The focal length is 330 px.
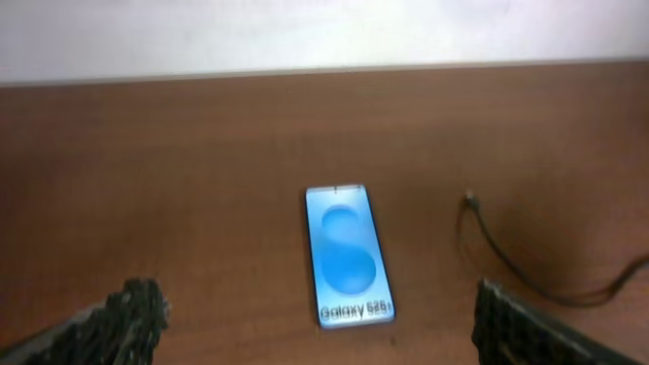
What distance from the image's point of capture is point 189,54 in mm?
496

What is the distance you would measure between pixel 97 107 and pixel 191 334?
0.366 metres

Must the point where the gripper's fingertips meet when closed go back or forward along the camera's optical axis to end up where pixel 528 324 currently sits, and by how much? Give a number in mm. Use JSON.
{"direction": "back", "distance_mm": 23}

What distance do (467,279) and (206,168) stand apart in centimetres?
33.2

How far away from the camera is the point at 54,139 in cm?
43.2

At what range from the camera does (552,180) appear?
1.427ft

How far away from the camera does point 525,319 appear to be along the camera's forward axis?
0.240 ft

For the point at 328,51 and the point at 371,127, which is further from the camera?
the point at 328,51

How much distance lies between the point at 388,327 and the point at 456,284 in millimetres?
88

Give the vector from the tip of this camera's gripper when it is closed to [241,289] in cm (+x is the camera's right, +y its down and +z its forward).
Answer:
(-8.2, 7.2, 23.2)

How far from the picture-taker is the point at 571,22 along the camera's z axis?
553 mm

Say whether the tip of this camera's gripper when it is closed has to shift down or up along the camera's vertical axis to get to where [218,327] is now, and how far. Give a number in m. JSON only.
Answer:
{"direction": "down", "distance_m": 0.101}

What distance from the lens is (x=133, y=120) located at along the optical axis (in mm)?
462

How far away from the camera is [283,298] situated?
324 mm

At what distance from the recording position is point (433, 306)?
327 mm

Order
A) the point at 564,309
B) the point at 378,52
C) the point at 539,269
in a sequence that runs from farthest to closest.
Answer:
1. the point at 378,52
2. the point at 539,269
3. the point at 564,309

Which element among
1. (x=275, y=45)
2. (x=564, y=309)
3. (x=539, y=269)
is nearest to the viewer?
(x=564, y=309)

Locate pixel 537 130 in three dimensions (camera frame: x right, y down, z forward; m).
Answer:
(0.322, -0.080, 0.494)

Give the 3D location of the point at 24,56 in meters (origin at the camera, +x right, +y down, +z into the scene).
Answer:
(-0.424, -0.180, 0.461)

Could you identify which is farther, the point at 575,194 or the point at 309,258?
the point at 575,194

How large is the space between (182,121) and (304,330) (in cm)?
33.2

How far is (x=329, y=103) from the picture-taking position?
1.655ft

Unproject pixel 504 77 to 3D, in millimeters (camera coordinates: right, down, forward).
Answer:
(314, -185, 572)

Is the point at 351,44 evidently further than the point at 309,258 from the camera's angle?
Yes

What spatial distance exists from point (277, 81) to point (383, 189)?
0.844ft

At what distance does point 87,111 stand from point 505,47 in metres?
0.679

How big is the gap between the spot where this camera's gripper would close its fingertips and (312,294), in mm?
246
